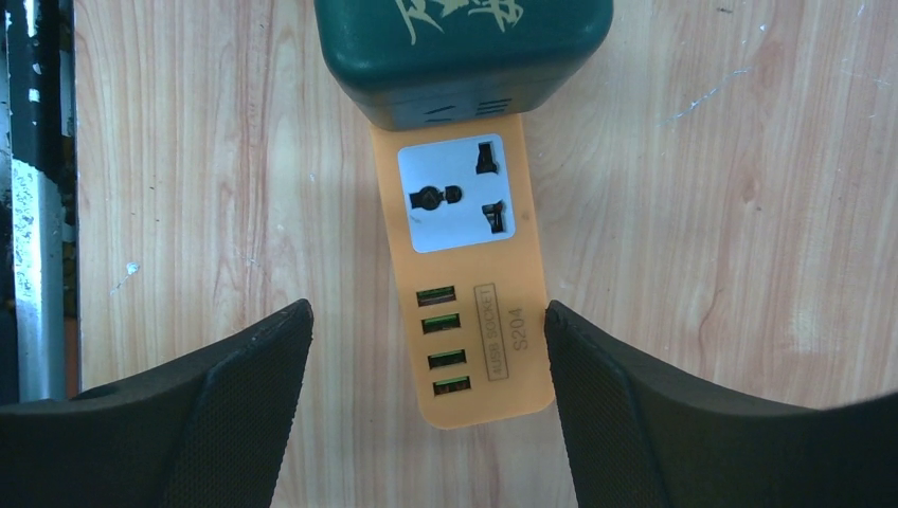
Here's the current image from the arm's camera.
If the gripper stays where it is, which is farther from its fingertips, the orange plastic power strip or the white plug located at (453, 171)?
the white plug
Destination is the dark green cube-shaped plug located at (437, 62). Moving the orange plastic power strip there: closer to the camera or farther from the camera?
closer
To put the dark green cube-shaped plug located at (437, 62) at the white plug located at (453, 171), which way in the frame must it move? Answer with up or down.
down
